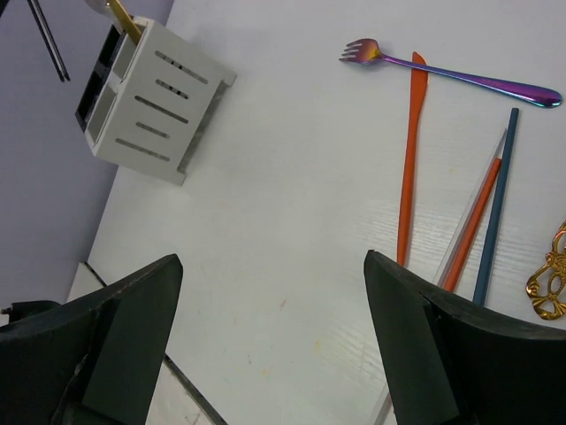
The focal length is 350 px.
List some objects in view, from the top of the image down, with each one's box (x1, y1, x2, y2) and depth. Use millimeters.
- white utensil holder: [85, 18, 236, 185]; 458 mm
- iridescent purple fork: [340, 39, 562, 108]; 324 mm
- orange stick: [397, 52, 428, 267]; 289 mm
- dark blue stick: [472, 108, 519, 305]; 221 mm
- orange stick: [445, 158, 501, 292]; 235 mm

